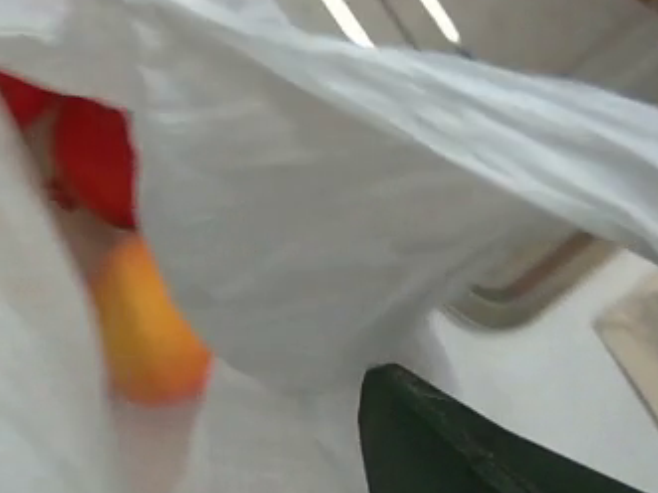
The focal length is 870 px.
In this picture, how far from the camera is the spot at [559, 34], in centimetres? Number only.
48
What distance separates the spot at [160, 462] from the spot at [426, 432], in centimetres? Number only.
28
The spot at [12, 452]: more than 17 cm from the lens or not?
yes
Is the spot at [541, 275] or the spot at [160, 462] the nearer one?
spot at [160, 462]
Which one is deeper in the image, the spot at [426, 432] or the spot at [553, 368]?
spot at [553, 368]
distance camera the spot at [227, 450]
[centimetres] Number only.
38
